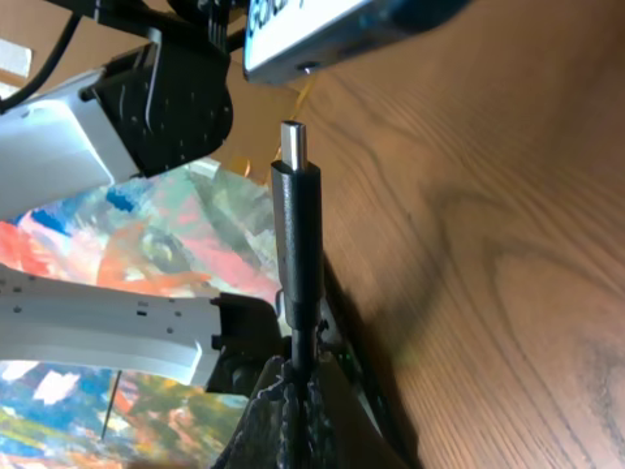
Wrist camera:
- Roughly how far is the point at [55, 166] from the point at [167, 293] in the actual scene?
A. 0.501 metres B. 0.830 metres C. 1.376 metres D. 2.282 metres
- B
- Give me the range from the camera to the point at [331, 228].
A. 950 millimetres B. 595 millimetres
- B
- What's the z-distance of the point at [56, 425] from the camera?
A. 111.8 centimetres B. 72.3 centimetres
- A
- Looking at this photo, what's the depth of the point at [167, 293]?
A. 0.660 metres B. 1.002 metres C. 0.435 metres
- B
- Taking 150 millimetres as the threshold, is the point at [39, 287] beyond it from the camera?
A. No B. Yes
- B
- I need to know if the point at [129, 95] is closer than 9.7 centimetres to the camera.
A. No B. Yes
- A
